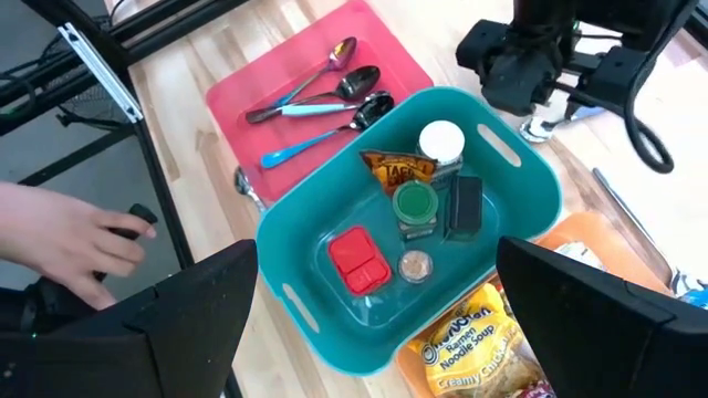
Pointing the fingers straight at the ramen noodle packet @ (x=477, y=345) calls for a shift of 11.7 cm right and 21.5 cm down.
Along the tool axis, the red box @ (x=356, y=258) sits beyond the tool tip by 23.1 cm.
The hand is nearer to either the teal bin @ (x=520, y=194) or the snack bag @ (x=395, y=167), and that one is the snack bag.
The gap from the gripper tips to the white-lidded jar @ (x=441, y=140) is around 27.9 cm.
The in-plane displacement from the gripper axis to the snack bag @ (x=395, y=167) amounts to 3.3 cm right and 4.7 cm down.
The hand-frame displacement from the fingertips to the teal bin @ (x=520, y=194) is 16.6 cm right, 7.4 cm down and 26.1 cm forward.
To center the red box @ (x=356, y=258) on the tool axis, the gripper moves 0.7 cm left and 13.4 cm down.
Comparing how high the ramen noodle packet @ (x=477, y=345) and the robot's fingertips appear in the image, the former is lower.
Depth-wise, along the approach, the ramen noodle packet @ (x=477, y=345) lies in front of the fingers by 19.5 cm.
